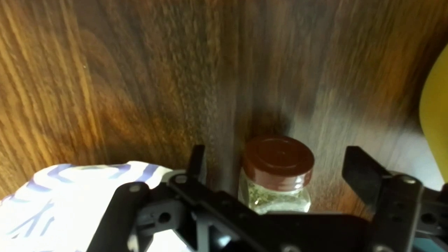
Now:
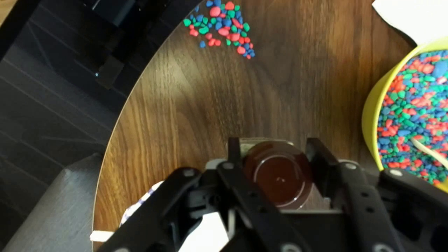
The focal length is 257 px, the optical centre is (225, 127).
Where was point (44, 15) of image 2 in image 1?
out of view
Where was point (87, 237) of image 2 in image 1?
hidden
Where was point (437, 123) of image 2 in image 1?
out of view
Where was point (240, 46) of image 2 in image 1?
out of view
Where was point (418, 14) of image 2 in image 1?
out of view
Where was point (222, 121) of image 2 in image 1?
[176, 56]
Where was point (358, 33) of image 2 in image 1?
out of view
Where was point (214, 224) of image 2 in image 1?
hidden
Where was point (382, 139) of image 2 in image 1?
out of view
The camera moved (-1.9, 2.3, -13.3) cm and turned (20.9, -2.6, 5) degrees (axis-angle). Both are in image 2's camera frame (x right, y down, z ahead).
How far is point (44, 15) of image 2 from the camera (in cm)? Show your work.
Match in image 1: out of view, so can't triangulate
Estimated depth ≈ 115.6 cm
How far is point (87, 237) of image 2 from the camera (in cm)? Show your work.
Match in image 1: hidden, so can't triangulate
Estimated depth ≈ 99.9 cm
